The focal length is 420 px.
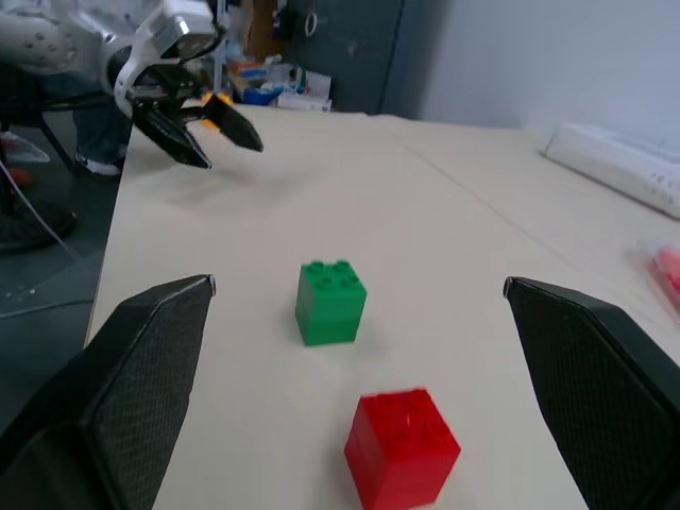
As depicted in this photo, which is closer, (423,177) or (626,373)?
(626,373)

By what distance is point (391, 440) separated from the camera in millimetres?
154

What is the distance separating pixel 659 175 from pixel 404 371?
61.6cm

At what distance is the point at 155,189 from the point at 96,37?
14.6cm

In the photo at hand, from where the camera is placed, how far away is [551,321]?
8.2 centimetres

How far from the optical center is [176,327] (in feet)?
0.259

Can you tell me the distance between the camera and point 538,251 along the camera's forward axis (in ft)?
1.333

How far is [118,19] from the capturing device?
0.393m

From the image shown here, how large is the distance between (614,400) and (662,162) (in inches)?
29.32

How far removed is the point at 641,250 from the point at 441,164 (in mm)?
270

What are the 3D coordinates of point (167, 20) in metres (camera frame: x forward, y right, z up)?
(0.321, -0.130, 0.181)

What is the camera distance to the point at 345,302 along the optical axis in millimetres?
232

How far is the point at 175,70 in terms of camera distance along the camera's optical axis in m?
0.368

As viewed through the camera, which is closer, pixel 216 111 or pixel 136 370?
pixel 136 370

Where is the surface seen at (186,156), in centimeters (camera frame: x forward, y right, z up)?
(37.6, -13.4, 8.8)

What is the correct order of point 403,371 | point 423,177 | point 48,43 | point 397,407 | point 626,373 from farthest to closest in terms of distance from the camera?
1. point 423,177
2. point 48,43
3. point 403,371
4. point 397,407
5. point 626,373

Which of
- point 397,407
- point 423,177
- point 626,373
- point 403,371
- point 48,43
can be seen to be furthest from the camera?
point 423,177

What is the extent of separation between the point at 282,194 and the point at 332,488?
11.38 inches

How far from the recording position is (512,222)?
0.460 metres

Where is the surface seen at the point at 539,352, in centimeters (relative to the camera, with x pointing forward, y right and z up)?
(8.6, 4.2, -2.0)

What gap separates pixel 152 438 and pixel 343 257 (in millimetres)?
270

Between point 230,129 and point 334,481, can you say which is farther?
point 230,129

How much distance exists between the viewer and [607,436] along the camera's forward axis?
0.065m
